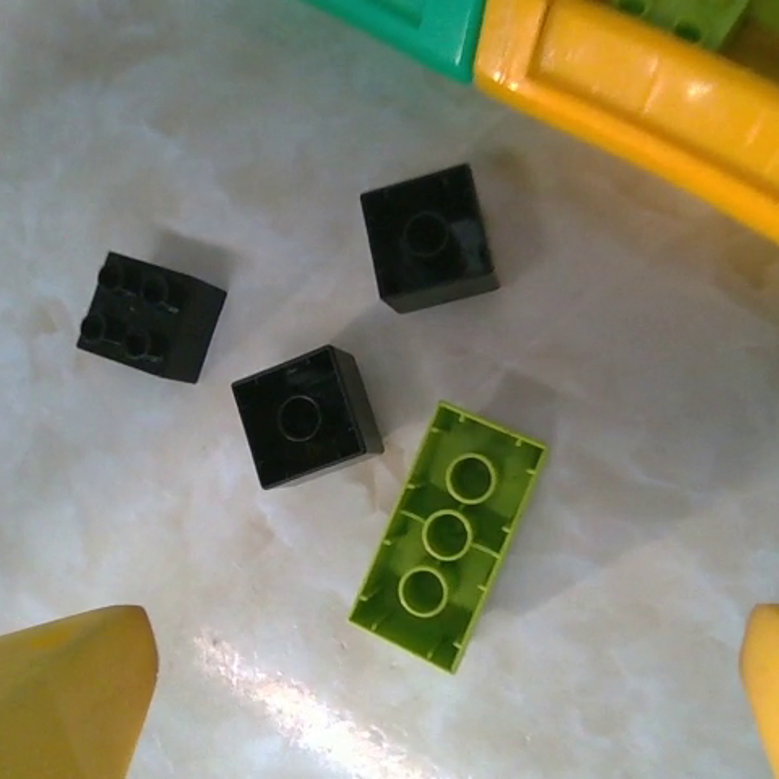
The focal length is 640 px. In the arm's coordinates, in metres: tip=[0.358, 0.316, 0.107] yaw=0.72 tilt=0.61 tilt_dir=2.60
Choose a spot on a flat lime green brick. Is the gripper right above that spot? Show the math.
Flat lime green brick: pixel (448, 534)
Going straight down, the gripper lands at: (515, 560)
Error right in the image ≈ -0.017 m
Error up in the image ≈ 0.008 m
Image right, in the arm's axes = (cos(yaw), sin(yaw)) = (cos(0.72), sin(0.72)) = (0.752, 0.659)
Image up, in the arm's axes = (-sin(yaw), cos(yaw)) = (-0.659, 0.752)
Move = error right * image right + error up * image up = -0.017 * (0.752, 0.659) + 0.008 * (-0.659, 0.752) = (-0.018, -0.005) m
Goal = tip + move = (0.358, 0.316) + (-0.018, -0.005) = (0.340, 0.311) m
Distance to move = sqrt((-0.018)^2 + (-0.005)^2) = 0.019 m
Lined up (within 0.02 m)? 0.019 < 0.02, so yes
